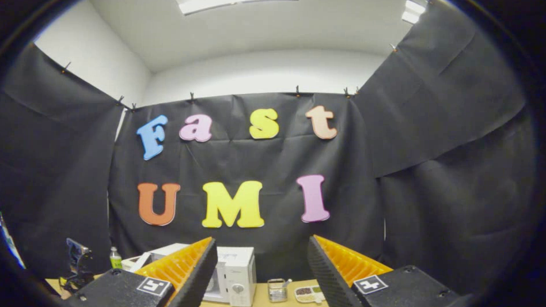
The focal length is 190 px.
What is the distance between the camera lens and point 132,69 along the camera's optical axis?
1.62 m

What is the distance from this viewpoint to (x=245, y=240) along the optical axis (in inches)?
35.99

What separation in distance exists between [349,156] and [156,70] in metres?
2.69

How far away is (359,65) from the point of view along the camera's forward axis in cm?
192.9

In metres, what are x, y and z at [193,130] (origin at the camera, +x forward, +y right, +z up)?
(1.178, -0.544, 0.188)

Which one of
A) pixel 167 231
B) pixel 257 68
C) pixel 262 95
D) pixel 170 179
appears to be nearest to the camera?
pixel 167 231

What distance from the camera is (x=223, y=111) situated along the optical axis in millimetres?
1260

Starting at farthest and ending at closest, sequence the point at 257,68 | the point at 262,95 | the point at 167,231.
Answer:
1. the point at 257,68
2. the point at 262,95
3. the point at 167,231

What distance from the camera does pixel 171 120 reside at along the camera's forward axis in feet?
3.91

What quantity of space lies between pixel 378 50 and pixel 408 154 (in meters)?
2.34

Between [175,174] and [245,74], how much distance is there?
4.648 ft

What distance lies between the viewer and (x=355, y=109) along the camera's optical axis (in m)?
1.30

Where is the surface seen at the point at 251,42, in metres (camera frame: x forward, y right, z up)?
(1.968, -0.225, 1.636)

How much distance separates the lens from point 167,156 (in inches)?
42.25

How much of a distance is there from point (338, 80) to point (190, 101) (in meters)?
1.50

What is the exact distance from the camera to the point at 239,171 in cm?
109.2

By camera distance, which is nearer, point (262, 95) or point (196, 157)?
point (196, 157)

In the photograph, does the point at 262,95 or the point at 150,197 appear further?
the point at 262,95

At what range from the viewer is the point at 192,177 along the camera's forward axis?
104.8 centimetres

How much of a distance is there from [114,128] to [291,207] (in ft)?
4.70

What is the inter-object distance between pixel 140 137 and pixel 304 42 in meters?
2.28

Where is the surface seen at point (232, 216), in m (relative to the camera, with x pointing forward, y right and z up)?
(0.969, -0.223, -0.402)
